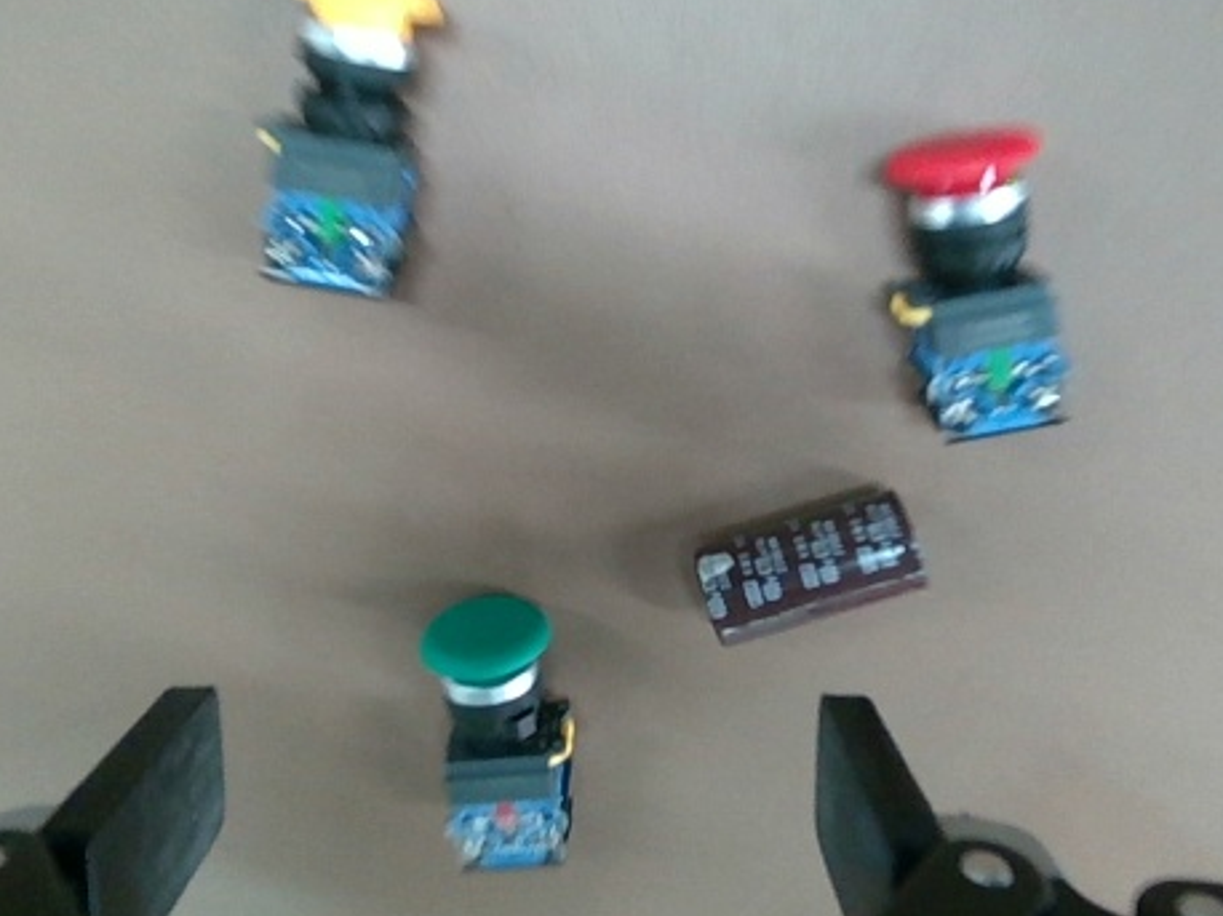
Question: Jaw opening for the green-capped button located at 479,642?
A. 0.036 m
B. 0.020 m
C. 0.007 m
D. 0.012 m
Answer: A

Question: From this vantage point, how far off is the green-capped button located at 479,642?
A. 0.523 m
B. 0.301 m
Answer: B

